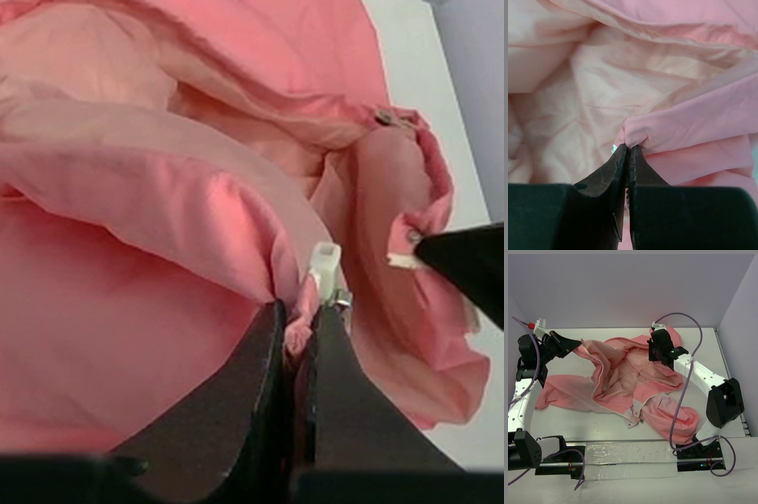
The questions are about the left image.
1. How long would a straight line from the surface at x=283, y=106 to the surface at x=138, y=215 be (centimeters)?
30.7 centimeters
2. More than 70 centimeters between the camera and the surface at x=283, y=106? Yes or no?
no
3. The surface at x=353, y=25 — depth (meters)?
Roughly 0.666 meters from the viewpoint.
